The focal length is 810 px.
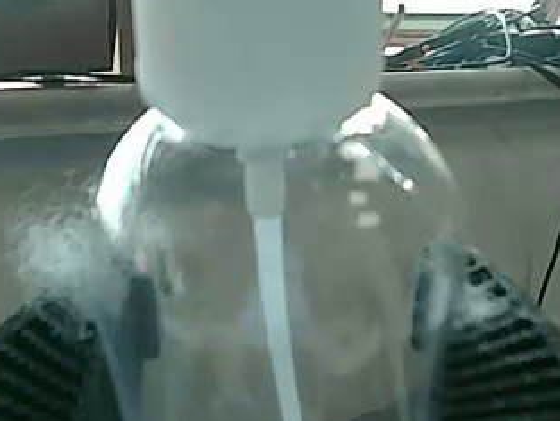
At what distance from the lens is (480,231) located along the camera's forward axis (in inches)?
27.98

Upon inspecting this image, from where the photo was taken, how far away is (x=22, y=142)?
47.8 centimetres

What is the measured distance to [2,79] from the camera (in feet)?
1.421

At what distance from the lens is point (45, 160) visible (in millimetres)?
488

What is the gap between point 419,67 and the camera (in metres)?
0.667

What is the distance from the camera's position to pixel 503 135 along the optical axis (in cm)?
72.1

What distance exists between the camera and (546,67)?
73.1 centimetres

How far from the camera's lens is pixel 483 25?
2.401 ft

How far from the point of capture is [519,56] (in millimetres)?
726
